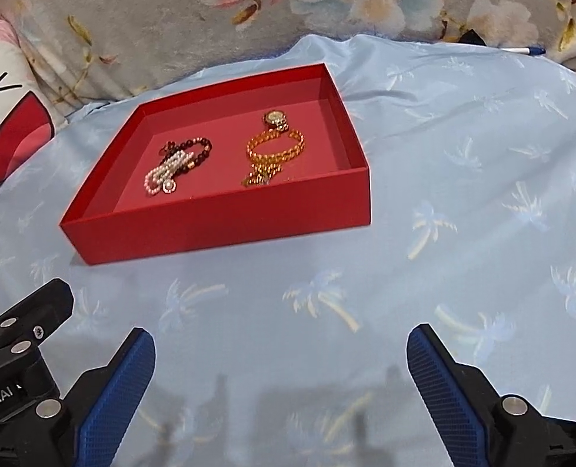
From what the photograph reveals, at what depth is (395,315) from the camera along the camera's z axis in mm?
201

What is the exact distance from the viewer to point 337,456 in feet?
0.49

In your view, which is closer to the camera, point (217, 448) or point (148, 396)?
point (217, 448)

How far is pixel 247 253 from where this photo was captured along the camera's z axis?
261 millimetres

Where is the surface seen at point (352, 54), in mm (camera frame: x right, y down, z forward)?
(90, -247, 453)

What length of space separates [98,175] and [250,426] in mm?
272

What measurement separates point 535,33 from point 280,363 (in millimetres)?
598

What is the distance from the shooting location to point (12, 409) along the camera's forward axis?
73 mm

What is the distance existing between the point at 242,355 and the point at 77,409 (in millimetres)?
135

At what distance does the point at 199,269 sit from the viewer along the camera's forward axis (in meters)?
0.26

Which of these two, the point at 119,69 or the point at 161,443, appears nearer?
the point at 161,443

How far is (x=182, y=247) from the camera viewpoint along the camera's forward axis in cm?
26.8

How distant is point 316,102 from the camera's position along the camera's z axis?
427mm

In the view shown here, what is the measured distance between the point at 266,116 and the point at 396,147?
14.9 centimetres

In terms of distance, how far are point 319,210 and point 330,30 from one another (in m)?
0.38

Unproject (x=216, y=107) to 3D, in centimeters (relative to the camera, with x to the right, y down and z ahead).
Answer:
(-8.9, -15.9, 43.2)

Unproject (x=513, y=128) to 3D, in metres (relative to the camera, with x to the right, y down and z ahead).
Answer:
(0.239, -0.111, 0.320)

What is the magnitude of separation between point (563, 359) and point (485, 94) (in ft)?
1.04

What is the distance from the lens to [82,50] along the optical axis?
0.51m

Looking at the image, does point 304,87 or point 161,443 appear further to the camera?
point 304,87

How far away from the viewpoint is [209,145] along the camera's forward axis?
38.3cm

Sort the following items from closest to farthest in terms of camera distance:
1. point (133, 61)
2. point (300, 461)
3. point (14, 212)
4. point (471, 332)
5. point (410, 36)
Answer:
point (300, 461) → point (471, 332) → point (14, 212) → point (410, 36) → point (133, 61)

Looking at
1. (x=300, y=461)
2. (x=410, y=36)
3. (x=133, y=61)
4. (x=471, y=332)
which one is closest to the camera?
(x=300, y=461)
